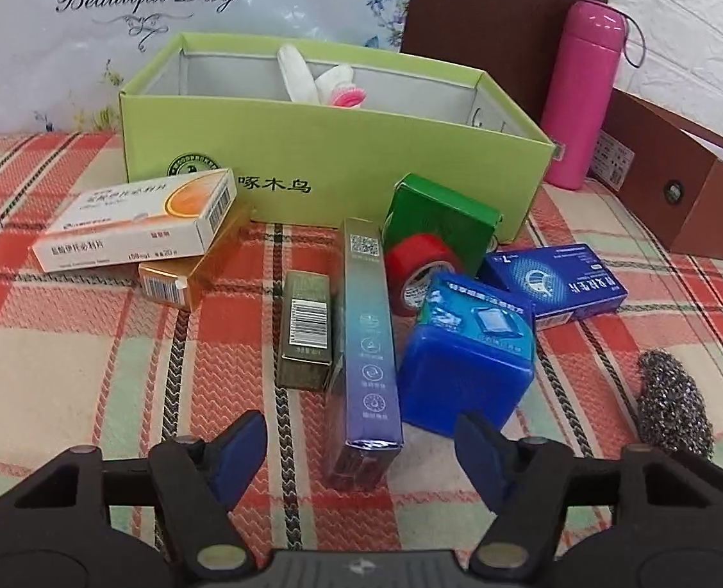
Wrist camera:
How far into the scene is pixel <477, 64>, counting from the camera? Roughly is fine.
17 inches
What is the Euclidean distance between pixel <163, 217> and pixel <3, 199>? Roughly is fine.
7 inches
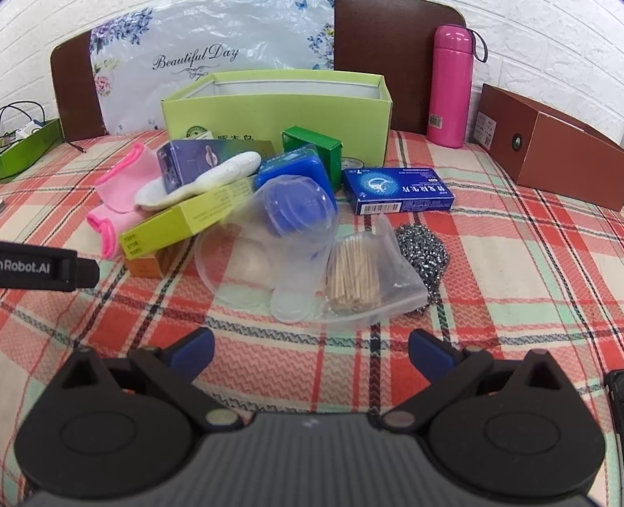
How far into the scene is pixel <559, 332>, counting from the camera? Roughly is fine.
7 inches
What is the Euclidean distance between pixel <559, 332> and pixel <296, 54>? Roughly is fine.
20 inches
